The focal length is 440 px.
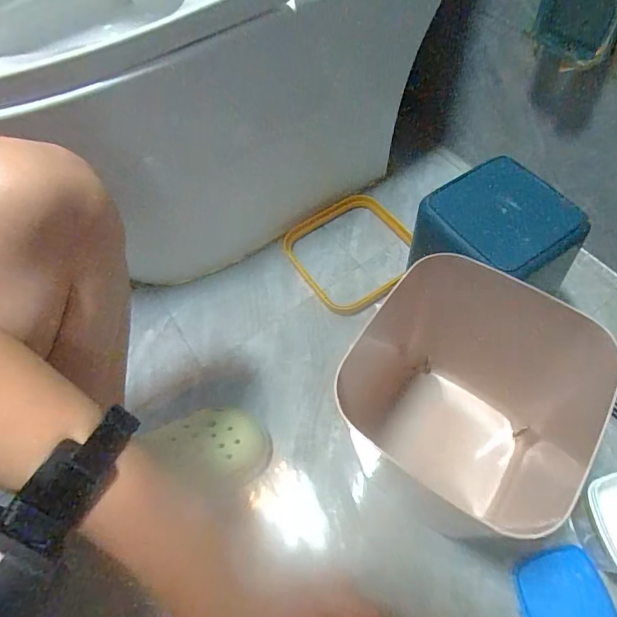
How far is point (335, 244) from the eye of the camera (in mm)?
778

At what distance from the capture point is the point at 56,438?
272 mm

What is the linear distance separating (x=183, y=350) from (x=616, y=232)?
0.704m

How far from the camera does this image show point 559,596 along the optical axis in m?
0.503

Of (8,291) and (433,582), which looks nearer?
(8,291)

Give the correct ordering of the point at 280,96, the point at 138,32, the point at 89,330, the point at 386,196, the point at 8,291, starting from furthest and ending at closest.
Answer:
1. the point at 386,196
2. the point at 280,96
3. the point at 138,32
4. the point at 89,330
5. the point at 8,291

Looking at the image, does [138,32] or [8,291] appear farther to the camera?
[138,32]

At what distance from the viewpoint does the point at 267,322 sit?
72.7 centimetres

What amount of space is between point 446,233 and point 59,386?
0.398 metres

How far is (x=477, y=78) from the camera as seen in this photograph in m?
0.713

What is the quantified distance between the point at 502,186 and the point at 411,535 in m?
0.443

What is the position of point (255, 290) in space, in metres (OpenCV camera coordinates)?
(-0.086, -0.034, 0.757)

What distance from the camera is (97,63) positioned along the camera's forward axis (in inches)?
17.13

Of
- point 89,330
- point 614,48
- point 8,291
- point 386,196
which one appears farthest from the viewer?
point 386,196

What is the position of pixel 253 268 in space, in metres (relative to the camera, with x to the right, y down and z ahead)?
(-0.092, -0.072, 0.780)

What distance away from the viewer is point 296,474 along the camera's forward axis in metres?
0.618

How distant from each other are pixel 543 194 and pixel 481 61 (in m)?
0.333

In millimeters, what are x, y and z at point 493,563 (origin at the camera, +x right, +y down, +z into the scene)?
(217, 294, 532)

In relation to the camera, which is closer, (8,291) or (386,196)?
(8,291)

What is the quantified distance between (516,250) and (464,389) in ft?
0.754

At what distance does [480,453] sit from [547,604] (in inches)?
6.55

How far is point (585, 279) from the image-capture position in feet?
2.238

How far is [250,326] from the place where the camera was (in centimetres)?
72.9
